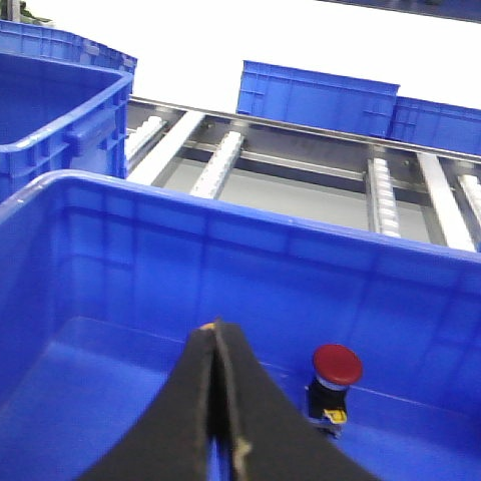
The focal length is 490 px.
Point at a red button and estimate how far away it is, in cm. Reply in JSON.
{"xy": [336, 366], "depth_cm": 37.1}
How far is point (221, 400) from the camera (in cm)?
9.2
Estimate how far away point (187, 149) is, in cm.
85.5
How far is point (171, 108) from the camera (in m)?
0.936
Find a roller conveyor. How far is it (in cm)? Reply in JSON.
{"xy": [218, 161], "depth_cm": 84.6}
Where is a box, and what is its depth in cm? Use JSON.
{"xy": [139, 195], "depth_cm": 40.2}
